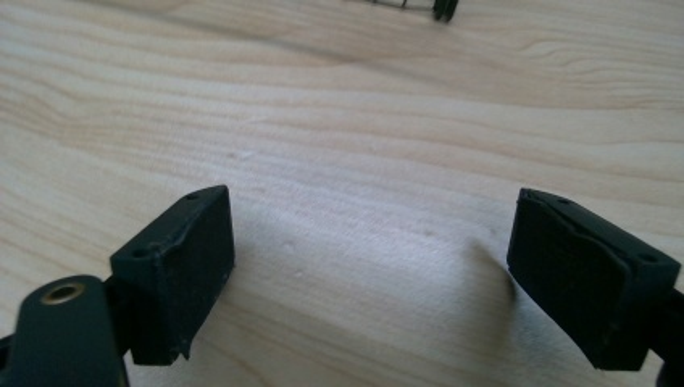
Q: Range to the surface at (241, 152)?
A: approximately 11.9 cm
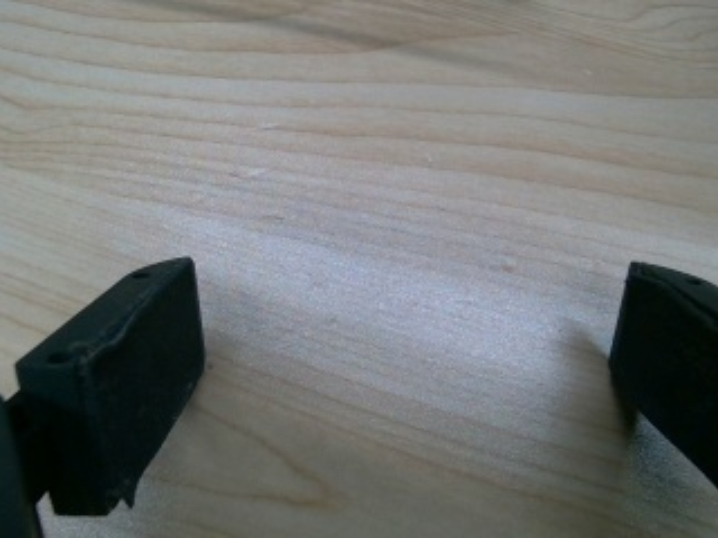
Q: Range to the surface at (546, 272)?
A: approximately 10.8 cm
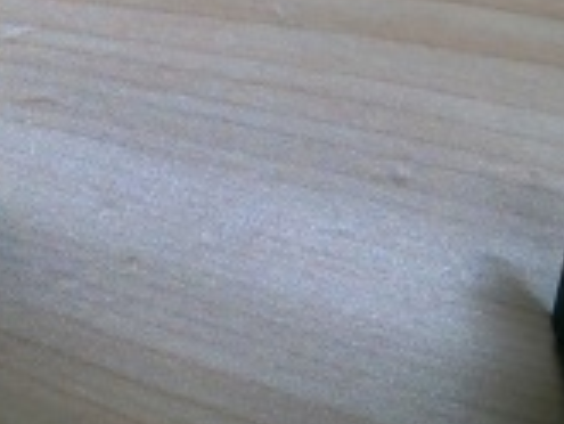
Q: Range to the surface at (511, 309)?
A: approximately 10.6 cm
